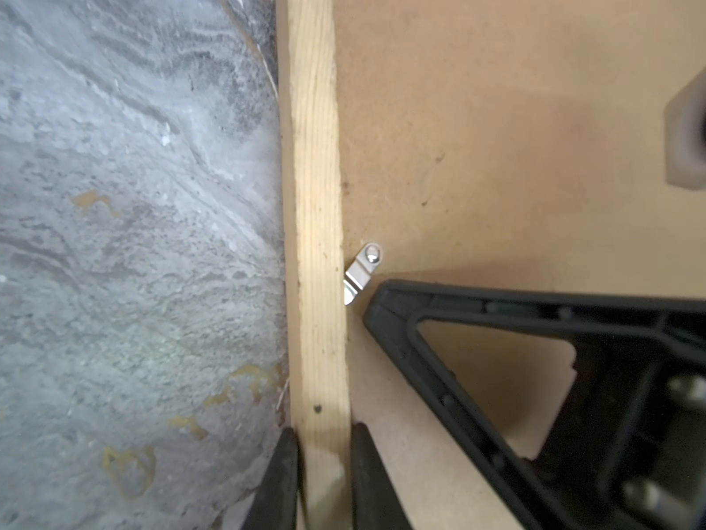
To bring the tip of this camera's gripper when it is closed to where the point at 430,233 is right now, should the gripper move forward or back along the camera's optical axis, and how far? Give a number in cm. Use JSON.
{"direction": "forward", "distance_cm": 1.7}

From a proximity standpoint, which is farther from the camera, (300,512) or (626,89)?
(626,89)

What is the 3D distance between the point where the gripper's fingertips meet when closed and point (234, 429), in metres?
0.029

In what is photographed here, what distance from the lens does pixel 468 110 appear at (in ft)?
0.383

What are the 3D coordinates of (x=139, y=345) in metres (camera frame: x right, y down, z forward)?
(-0.065, 0.023, 0.084)

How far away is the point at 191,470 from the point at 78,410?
0.121 ft

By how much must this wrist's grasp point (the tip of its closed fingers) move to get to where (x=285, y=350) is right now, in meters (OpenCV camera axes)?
(-0.014, -0.026, 0.008)

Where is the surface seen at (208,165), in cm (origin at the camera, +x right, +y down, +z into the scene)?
(-4.8, -3.0, 9.4)

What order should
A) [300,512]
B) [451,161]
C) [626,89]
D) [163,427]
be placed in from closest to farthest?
[300,512]
[163,427]
[451,161]
[626,89]

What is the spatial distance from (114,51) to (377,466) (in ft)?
0.431

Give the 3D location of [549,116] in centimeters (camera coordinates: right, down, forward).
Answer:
(7.8, -5.6, 13.0)

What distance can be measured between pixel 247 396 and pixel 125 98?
95 mm

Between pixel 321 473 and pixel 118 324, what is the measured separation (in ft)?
0.235

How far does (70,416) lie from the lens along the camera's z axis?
7.6 centimetres

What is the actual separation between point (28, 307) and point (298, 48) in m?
0.102

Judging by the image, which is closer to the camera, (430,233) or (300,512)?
(300,512)

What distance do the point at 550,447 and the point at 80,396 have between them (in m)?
0.133

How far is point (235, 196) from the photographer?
0.316 feet

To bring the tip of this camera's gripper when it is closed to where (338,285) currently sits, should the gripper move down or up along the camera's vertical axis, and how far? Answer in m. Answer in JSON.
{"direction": "up", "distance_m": 0.048}

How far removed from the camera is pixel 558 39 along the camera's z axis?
133 millimetres

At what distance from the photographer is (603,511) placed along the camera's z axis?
0.064 metres

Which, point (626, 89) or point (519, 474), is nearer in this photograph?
point (519, 474)

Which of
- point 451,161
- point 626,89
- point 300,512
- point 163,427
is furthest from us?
point 626,89

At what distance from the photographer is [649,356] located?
0.071 meters

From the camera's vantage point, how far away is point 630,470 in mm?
67

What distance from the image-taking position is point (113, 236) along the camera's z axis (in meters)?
0.083

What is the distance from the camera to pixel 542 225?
0.127 meters
